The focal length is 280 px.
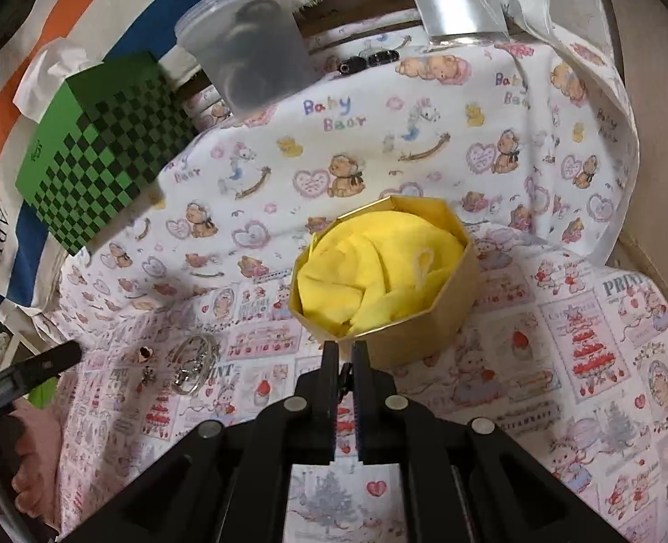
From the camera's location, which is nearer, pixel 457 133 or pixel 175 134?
pixel 457 133

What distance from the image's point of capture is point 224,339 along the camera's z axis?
0.236 meters

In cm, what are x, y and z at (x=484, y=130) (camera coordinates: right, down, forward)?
(10.5, -10.1, 15.9)

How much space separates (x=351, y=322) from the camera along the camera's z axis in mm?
169

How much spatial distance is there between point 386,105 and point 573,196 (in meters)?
0.198

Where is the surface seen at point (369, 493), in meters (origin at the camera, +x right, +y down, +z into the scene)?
(0.017, 0.115, 0.110)

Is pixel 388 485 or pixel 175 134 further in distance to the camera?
pixel 175 134

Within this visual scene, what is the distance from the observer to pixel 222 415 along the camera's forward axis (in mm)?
178

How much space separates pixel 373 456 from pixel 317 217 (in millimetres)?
190

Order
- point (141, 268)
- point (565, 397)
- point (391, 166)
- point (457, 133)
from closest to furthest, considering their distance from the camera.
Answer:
point (565, 397) → point (457, 133) → point (391, 166) → point (141, 268)

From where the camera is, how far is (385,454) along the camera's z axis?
61 mm

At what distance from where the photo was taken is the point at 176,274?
0.274 m

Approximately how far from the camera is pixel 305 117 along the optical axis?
162 millimetres

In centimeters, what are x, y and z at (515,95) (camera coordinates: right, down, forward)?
(12.6, -12.5, 13.6)

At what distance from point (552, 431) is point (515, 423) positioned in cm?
2.4

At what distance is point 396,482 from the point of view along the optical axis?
4.31 inches

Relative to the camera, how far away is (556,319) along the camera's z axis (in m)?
0.138

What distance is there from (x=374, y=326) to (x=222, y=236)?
0.550 feet

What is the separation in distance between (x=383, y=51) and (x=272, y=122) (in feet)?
0.305

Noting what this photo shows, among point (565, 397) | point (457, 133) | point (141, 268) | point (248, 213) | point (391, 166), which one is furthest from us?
point (141, 268)

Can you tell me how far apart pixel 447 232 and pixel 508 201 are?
0.305 ft

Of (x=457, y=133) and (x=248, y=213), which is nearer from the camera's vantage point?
(x=457, y=133)

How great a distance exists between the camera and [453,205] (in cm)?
20.8
